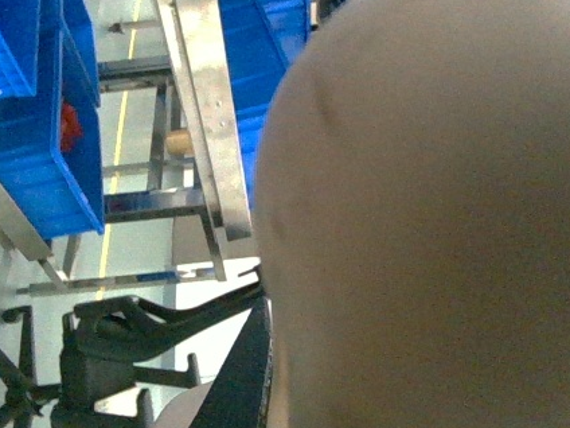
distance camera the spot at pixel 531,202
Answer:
2.0 in.
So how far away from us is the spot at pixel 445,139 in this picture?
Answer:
2.0 in.
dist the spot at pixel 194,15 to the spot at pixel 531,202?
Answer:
33.6 in.
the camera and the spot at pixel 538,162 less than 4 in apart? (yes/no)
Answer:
Yes.
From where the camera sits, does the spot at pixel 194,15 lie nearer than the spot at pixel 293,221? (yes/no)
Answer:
No.
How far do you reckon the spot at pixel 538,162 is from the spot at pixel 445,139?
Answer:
0.3 in.
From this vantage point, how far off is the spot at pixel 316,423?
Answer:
2.5 in.
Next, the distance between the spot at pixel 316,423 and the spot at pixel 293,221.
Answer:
0.9 in.
